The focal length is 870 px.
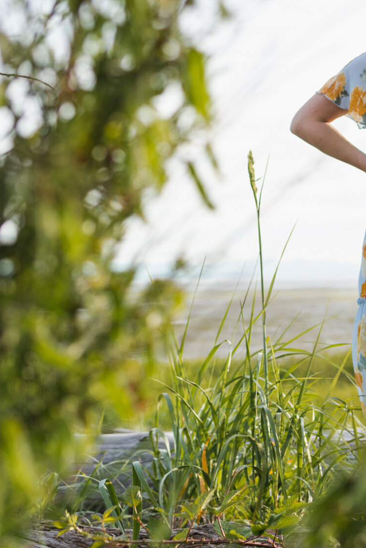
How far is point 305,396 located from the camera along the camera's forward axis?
147 inches

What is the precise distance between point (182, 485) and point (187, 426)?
0.97 feet

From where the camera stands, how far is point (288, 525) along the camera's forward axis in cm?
259

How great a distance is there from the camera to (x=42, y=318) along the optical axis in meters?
0.93

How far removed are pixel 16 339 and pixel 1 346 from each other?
23 mm

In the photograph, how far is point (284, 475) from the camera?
302 cm

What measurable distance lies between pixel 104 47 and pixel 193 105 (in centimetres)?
14

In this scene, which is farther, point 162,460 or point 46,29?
point 162,460

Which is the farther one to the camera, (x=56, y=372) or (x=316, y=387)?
(x=316, y=387)

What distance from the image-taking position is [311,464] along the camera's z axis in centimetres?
294

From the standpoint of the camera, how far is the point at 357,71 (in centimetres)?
386

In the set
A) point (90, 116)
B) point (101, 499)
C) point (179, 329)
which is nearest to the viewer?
point (90, 116)

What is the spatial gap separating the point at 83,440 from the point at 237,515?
2081 millimetres

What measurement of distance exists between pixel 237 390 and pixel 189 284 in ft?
5.73

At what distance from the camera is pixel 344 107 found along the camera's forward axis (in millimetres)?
3999

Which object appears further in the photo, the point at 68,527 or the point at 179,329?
the point at 179,329

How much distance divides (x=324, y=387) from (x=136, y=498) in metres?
2.15

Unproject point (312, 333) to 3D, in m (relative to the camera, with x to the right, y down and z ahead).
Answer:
(2.66, 1.22, 17.81)

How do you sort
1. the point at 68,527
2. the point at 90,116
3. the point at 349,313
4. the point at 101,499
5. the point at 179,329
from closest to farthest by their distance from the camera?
the point at 90,116 → the point at 68,527 → the point at 101,499 → the point at 179,329 → the point at 349,313

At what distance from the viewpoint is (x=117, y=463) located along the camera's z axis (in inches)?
152

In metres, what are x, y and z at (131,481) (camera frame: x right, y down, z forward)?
(-0.20, 0.81, 3.48)

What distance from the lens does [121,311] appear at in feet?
2.96

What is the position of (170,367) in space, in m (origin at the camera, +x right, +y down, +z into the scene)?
(-0.05, 0.37, 3.44)
